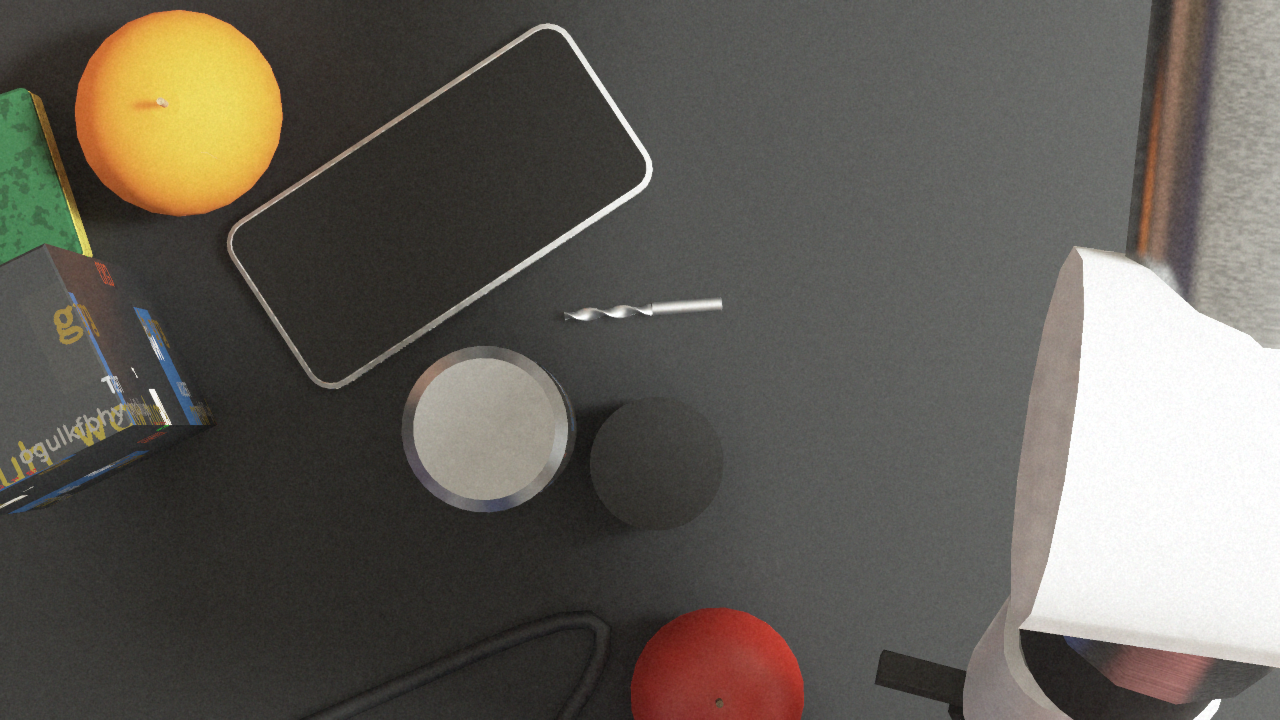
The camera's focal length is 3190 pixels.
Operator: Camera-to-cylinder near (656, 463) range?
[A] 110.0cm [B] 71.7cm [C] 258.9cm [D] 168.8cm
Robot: A
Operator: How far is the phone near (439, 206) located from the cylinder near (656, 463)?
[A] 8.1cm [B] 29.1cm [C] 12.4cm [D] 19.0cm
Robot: C
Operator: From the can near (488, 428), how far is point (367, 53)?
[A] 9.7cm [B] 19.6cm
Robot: B
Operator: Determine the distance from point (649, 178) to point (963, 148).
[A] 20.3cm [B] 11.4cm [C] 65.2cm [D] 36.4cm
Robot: B
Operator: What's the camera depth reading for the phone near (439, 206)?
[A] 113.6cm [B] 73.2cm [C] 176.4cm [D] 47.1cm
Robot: A
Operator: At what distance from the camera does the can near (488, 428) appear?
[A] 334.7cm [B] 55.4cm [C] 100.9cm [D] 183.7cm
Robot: C
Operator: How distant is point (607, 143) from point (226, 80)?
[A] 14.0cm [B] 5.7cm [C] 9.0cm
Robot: A
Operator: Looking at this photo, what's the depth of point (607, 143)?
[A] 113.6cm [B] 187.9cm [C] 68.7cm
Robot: A
